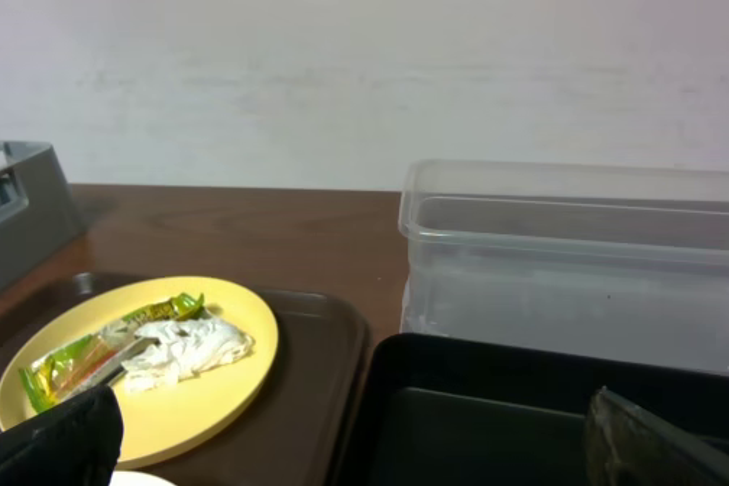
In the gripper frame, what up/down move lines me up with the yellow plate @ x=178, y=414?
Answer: 145 mm down
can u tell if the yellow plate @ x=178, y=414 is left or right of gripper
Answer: left
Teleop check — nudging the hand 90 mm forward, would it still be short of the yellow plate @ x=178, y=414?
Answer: yes
